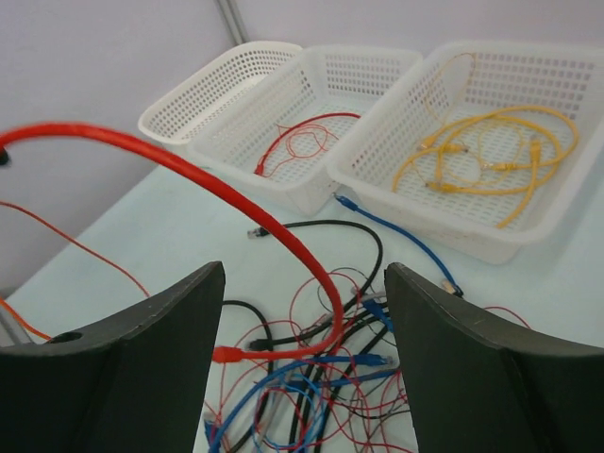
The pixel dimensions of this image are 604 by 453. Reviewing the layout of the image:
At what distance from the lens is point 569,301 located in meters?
0.384

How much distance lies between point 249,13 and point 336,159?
1.795 ft

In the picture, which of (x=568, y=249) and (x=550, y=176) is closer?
(x=568, y=249)

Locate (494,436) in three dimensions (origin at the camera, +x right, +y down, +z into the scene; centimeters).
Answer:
(3.6, 3.9, 6.9)

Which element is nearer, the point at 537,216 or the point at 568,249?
the point at 537,216

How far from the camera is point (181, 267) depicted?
0.570 m

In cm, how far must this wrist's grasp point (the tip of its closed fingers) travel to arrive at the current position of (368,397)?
28.1

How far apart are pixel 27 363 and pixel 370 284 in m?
0.426

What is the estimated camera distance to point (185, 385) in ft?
0.337

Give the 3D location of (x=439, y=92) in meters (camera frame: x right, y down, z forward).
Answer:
(0.215, -0.221, 0.593)

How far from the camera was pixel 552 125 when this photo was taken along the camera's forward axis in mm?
537

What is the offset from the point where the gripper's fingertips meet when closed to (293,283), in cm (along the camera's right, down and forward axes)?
(-1.5, 5.6, 34.4)

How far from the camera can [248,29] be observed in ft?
2.815

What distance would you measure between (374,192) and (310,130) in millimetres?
322

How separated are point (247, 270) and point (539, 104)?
497mm

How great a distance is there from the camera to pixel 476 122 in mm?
584

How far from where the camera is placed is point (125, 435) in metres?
0.074

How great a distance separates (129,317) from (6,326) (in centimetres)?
68.4

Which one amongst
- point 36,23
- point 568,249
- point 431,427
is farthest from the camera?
point 36,23

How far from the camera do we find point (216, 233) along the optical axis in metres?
0.597

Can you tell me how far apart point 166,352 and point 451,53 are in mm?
635

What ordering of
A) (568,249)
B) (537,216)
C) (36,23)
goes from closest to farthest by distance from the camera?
(537,216) → (568,249) → (36,23)

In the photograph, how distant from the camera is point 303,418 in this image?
373 mm

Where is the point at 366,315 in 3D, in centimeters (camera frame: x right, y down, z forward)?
(6.9, 9.9, 42.4)

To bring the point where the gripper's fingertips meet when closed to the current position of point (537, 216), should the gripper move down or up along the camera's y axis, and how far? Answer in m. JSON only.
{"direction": "up", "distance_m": 0.030}

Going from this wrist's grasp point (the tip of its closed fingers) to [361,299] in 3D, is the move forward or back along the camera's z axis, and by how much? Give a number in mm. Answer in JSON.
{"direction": "forward", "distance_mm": 285}

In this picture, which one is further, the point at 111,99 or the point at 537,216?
the point at 111,99
